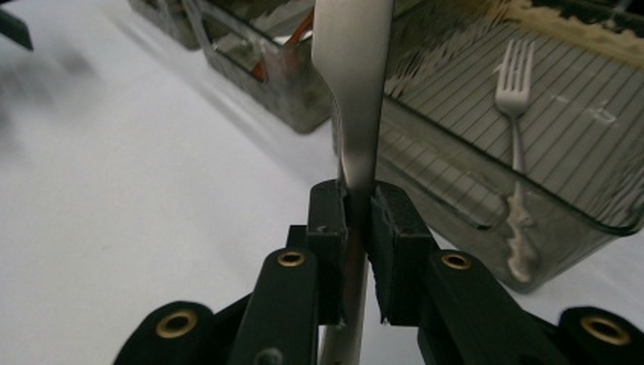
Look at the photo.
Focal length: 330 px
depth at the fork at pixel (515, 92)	25.5 cm
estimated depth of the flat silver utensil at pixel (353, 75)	7.7 cm
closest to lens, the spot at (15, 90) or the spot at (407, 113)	the spot at (407, 113)
